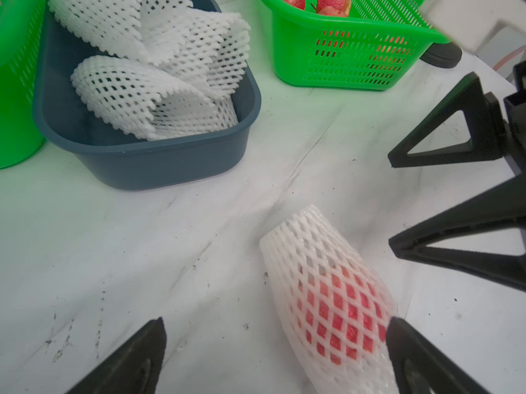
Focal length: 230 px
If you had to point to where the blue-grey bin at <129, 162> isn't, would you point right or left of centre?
right
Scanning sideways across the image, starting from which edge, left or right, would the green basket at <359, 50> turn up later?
left
